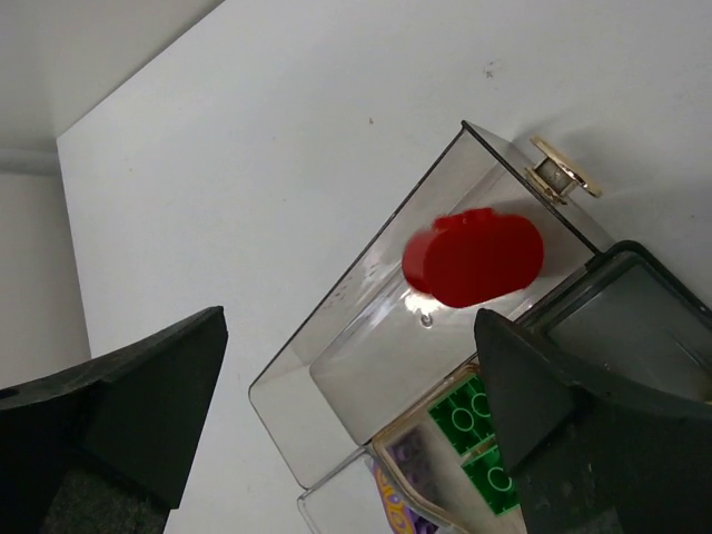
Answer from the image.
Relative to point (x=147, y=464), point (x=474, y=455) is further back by 14cm.
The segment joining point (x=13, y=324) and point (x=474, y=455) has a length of 61cm.
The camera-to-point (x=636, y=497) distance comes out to 6cm.
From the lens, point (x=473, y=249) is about 18cm away.
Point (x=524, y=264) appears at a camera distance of 19cm.
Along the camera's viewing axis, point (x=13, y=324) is 57cm out.
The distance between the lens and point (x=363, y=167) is 30cm.
